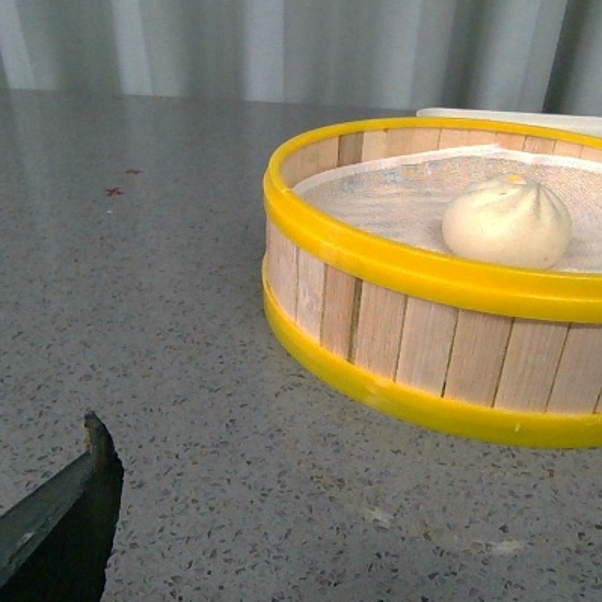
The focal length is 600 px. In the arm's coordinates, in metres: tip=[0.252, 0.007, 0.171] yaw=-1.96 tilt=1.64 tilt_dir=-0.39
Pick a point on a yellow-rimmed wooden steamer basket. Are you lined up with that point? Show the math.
Yellow-rimmed wooden steamer basket: pixel (495, 350)
Spot straight below the gripper: below the image
Gap right in the image ≈ 0.053 m
Gap up in the image ≈ 0.095 m
Image right, in the arm's axes = (cos(yaw), sin(yaw)) = (cos(-1.96), sin(-1.96)) = (-0.379, -0.925)
Image up, in the arm's axes = (-sin(yaw), cos(yaw)) = (0.925, -0.379)
Move = gap right × image right + gap up × image up = 0.053 × (-0.379, -0.925) + 0.095 × (0.925, -0.379) = (0.068, -0.085) m
Target = tip + move = (0.252, 0.007) + (0.068, -0.085) = (0.320, -0.078) m
Length of the move = √(0.068² + (-0.085)²) = 0.109 m
Lined up (within 0.02 m)? 0.109 ≥ 0.02, so no
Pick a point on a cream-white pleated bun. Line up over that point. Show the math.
Cream-white pleated bun: pixel (509, 219)
Spot straight below the gripper: below the image
Gap right in the image ≈ 0.078 m
Gap up in the image ≈ 0.176 m
Image right, in the arm's axes = (cos(yaw), sin(yaw)) = (cos(-1.96), sin(-1.96)) = (-0.379, -0.925)
Image up, in the arm's axes = (-sin(yaw), cos(yaw)) = (0.925, -0.379)
Move = gap right × image right + gap up × image up = 0.078 × (-0.379, -0.925) + 0.176 × (0.925, -0.379) = (0.133, -0.139) m
Target = tip + move = (0.252, 0.007) + (0.133, -0.139) = (0.385, -0.132) m
Length of the move = √(0.133² + (-0.139)²) = 0.192 m
Lined up already (within 0.02 m)? 0.192 ≥ 0.02, so no
